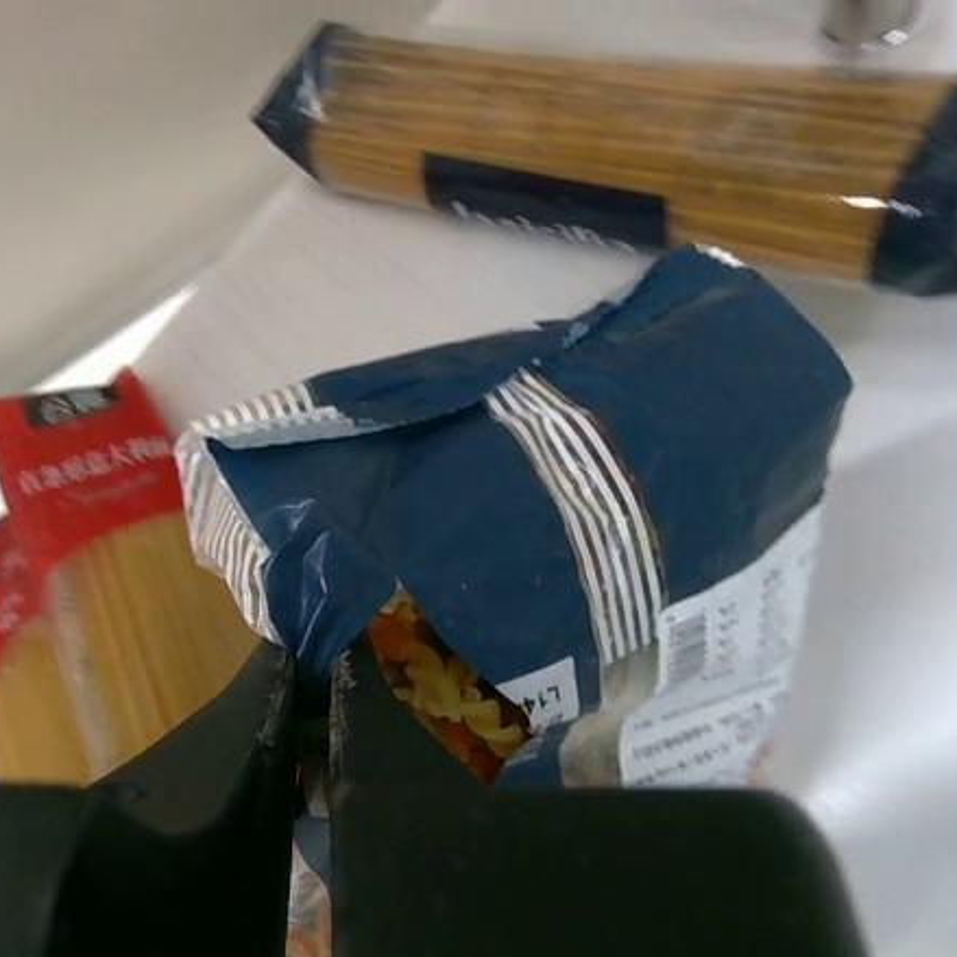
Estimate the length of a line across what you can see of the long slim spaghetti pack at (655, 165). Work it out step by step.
Actual span ~ 6.3 cm
Edge pixels: (649, 251), (663, 62)
Span in pixels = sqrt((663 - 649)**2 + (251 - 62)**2) = 190 px
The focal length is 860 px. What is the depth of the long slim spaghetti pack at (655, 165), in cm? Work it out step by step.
Distance from the camera = focal length * actual span / span in pixels = 860 * 6.3 / 190 = 28.5 cm
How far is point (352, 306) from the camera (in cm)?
36.2
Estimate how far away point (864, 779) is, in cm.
27.5
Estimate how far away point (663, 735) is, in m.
0.158
